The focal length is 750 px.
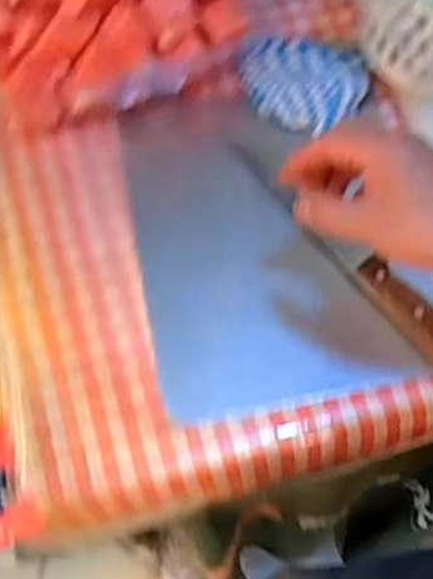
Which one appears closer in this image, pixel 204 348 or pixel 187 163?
pixel 204 348

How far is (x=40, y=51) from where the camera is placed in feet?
2.12

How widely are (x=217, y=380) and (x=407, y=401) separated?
15.3cm

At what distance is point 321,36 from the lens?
2.382 feet

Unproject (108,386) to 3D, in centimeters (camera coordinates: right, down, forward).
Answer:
(-8.5, 7.8, 59.7)

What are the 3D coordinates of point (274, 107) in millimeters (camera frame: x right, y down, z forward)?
(53, -161, 684)

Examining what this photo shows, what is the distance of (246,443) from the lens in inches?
23.06

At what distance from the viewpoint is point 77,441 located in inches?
22.96

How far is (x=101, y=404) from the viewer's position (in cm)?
59.4

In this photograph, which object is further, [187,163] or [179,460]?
[187,163]

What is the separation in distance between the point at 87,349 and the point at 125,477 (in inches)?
4.30

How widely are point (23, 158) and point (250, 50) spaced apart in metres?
0.23

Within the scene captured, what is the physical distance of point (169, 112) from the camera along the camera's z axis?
0.70m

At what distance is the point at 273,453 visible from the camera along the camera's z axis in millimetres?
588

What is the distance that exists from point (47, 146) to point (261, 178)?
19.3cm

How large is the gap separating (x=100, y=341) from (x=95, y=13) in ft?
0.93

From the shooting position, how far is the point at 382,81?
683 millimetres

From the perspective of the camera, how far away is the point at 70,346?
61.3 cm

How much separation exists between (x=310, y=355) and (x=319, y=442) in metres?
0.07

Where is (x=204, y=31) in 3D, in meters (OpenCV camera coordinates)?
(-0.009, -0.217, 0.655)
